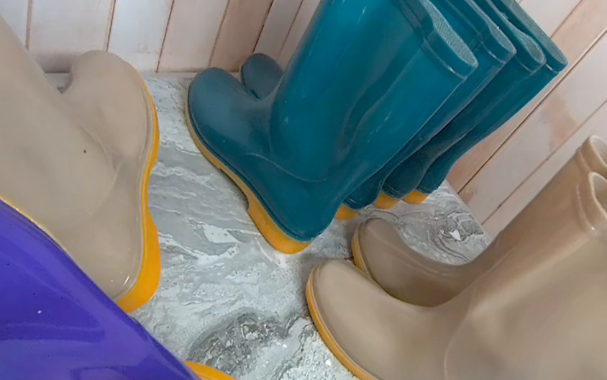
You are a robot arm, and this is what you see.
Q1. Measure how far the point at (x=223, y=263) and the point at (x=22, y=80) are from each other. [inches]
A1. 9.0 in.

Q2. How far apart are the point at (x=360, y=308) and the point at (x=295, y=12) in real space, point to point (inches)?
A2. 16.3 in.

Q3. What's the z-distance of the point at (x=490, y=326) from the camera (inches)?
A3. 14.4 in.

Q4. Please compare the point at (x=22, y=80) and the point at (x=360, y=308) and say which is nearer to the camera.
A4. The point at (x=22, y=80).

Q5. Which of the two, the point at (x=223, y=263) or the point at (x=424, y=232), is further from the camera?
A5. The point at (x=424, y=232).

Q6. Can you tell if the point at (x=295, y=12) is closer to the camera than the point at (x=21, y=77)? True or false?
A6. False.

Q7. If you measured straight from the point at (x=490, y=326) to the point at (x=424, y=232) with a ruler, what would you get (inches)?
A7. 11.2 in.

